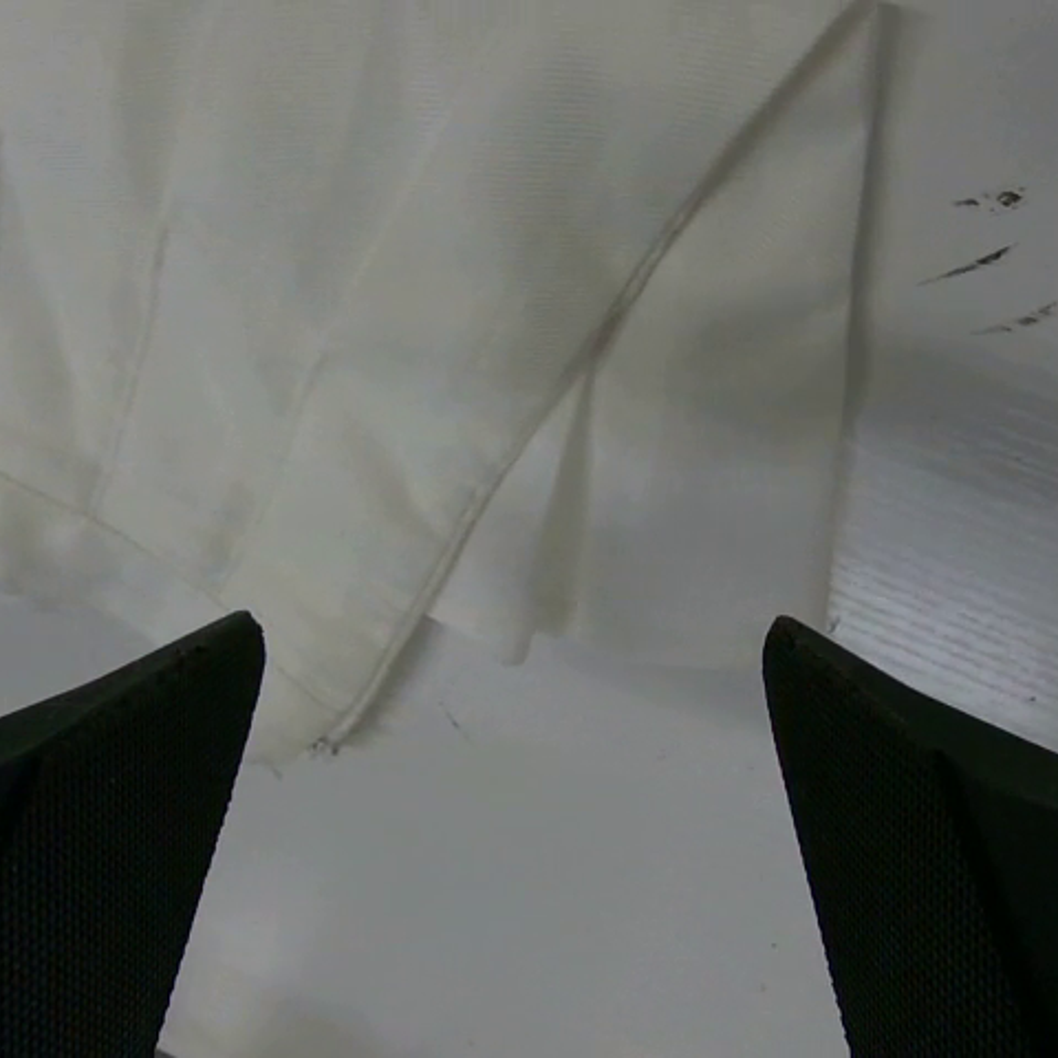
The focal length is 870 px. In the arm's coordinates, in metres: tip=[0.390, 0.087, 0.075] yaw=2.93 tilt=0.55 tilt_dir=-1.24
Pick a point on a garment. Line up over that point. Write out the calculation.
Garment: at (212, 296)
Where the gripper would land: (598, 509)
Error right in the image ~ -0.097 m
Error up in the image ~ 0.045 m
Image right, in the arm's axes = (cos(yaw), sin(yaw)) = (cos(2.93), sin(2.93)) = (-0.978, 0.210)
Image up, in the arm's axes = (-sin(yaw), cos(yaw)) = (-0.210, -0.978)
Move = error right * image right + error up * image up = -0.097 * (-0.978, 0.210) + 0.045 * (-0.210, -0.978) = (0.085, -0.064) m
Target = tip + move = (0.390, 0.087) + (0.085, -0.064) = (0.475, 0.023) m
Length of the move = sqrt(0.085**2 + (-0.064)**2) = 0.106 m
Lined up to begin with (within 0.02 m)? 0.106 >= 0.02, so no
